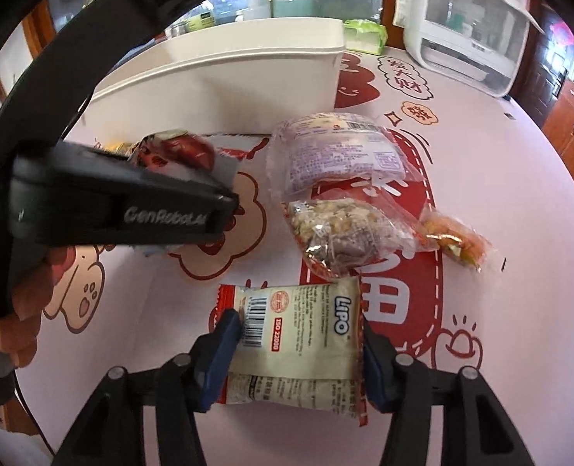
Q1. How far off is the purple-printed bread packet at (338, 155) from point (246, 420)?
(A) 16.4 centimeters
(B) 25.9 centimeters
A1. A

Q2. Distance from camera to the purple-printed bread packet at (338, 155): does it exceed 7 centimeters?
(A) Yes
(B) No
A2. A

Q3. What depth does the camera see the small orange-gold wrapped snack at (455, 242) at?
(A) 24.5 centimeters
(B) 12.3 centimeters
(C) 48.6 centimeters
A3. B

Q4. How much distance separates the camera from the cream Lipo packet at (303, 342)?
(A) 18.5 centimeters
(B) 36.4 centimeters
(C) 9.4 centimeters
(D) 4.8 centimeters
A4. C

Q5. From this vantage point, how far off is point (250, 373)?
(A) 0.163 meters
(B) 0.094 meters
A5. B

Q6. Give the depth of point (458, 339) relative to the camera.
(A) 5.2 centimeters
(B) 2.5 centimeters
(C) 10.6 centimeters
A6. C

